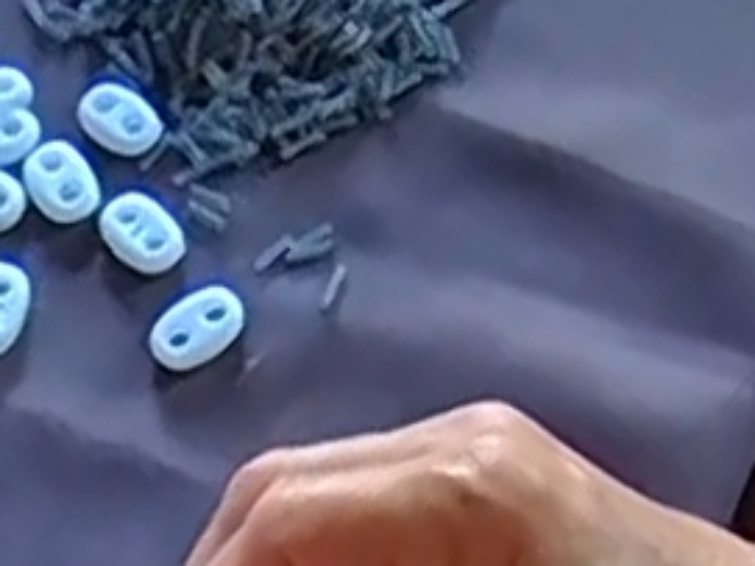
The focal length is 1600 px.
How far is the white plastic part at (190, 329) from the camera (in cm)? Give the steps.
Opposite edges: (152, 358), (242, 301)
Actual size ≈ 2.5 cm
Apparent size = √((242 − 152)² + (358 − 301)²) = 107 px
Depth = focal length × actual size ÷ apparent size = 1600 × 2.5 ÷ 107 = 37.4 cm
